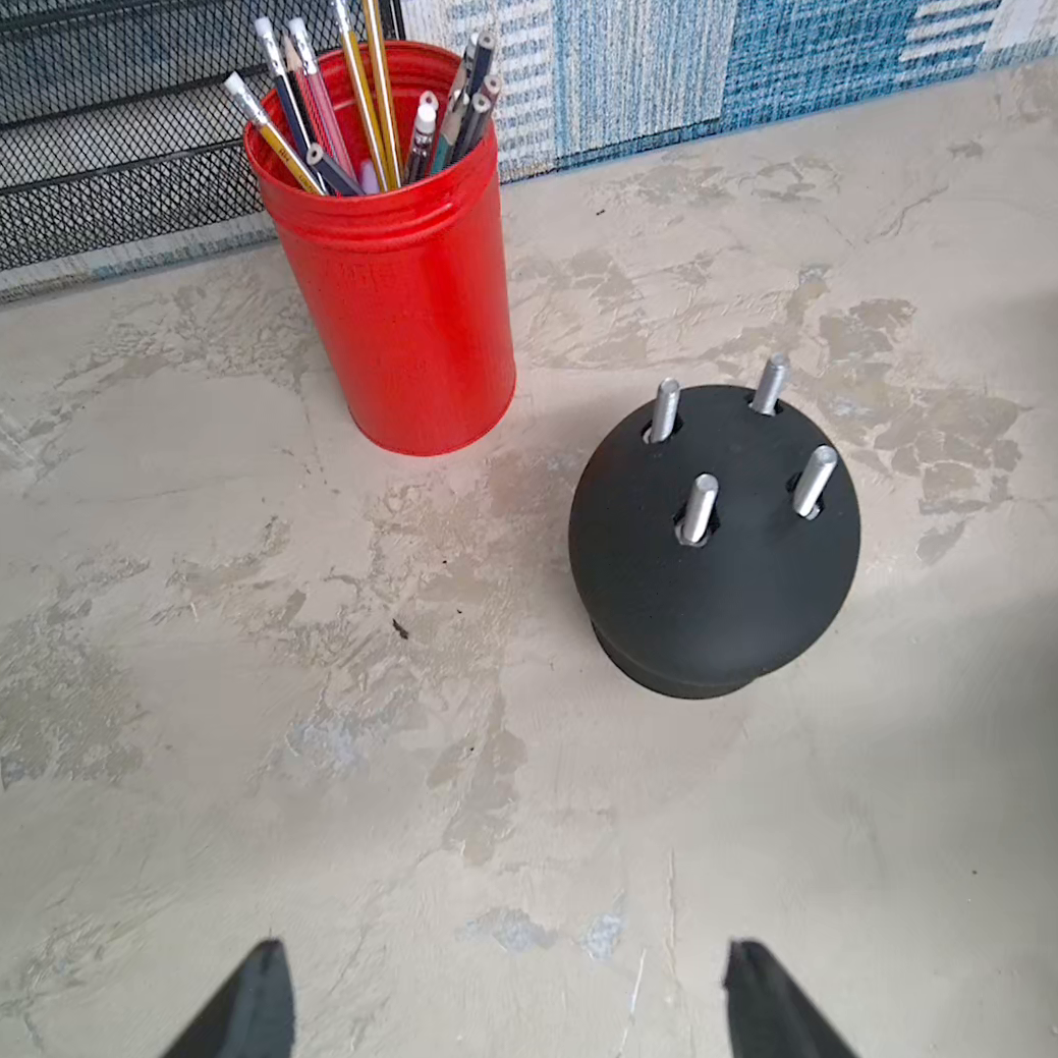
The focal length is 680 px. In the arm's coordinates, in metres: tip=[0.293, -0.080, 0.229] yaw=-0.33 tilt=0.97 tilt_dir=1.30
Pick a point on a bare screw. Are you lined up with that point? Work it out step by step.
Bare screw: at (698, 505)
Going straight down, the gripper lands at: (559, 988)
Gap right in the picture ≈ 0.054 m
Gap up in the picture ≈ 0.129 m
Picture right, in the arm's axes = (cos(yaw), sin(yaw)) = (cos(-0.33), sin(-0.33)) = (0.946, -0.324)
Picture up, in the arm's axes = (-sin(yaw), cos(yaw)) = (0.324, 0.946)
Move = gap right · picture right + gap up · picture up = 0.054 · (0.946, -0.324) + 0.129 · (0.324, 0.946) = (0.093, 0.105) m
New position = tip + move = (0.293, -0.080) + (0.093, 0.105) = (0.386, 0.025) m
Length of the move = √(0.093² + 0.105²) = 0.140 m
Lined up (within 0.02 m)? 0.140 ≥ 0.02, so no
